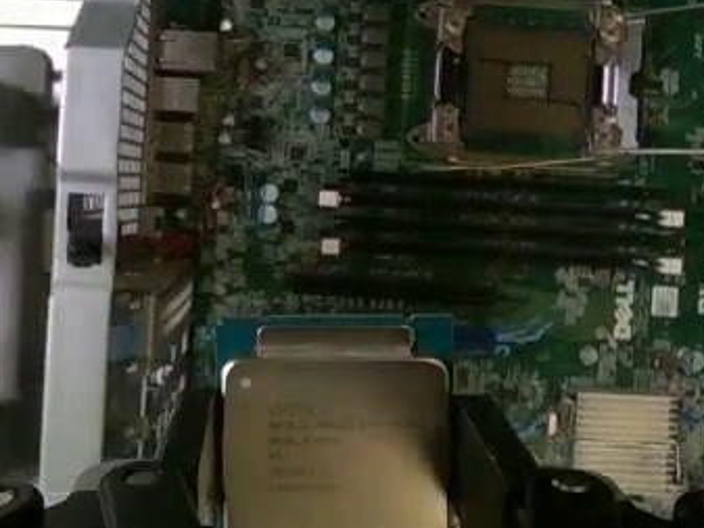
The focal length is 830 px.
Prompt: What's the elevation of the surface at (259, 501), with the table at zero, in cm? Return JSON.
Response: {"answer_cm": 24.3}

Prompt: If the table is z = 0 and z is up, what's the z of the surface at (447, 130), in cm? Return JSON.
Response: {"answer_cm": 1.8}

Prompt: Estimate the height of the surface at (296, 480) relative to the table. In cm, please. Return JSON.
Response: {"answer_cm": 24.3}

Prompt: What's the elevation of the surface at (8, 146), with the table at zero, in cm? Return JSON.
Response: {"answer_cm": 0.0}

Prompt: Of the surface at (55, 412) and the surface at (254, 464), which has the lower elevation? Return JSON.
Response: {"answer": "surface at (55, 412)"}

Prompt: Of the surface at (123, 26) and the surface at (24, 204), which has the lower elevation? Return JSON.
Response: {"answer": "surface at (24, 204)"}

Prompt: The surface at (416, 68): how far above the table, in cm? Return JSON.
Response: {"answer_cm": 1.5}

